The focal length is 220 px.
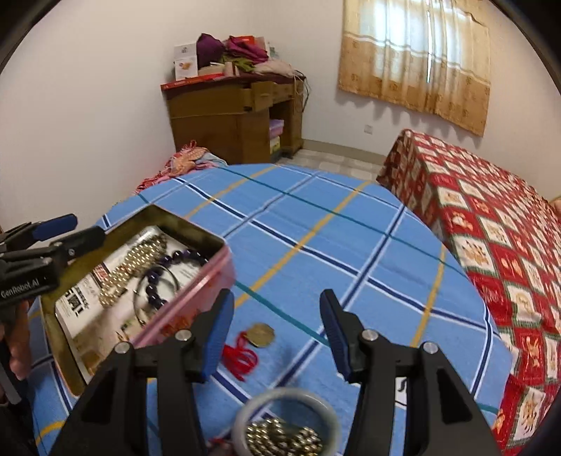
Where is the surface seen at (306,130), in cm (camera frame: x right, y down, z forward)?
(34.1, -112.7, 201.5)

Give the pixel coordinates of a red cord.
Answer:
(240, 361)

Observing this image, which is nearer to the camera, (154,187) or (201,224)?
(201,224)

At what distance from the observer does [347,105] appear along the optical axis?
1.67 meters

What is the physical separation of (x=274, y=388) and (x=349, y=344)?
0.327 feet

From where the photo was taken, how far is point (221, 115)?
3.362 feet

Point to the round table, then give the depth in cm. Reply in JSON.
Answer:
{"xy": [351, 253], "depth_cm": 22.8}

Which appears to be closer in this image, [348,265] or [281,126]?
[348,265]

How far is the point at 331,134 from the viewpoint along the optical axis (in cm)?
194.5

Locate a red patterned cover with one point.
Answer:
[491,228]

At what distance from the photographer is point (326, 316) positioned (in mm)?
101

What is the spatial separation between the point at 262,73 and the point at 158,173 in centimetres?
97.2

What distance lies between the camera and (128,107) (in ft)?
2.71

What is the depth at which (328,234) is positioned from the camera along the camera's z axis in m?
0.25

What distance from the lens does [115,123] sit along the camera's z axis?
0.80 metres

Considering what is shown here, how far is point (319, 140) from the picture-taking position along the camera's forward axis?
203.1 cm

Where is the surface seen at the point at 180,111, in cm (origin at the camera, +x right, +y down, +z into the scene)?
(-58.6, -80.3, 108.6)

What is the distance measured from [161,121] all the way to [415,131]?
5.003 ft

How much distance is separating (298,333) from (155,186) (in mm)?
352

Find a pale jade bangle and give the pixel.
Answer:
(284,396)

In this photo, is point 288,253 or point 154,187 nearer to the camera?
point 288,253
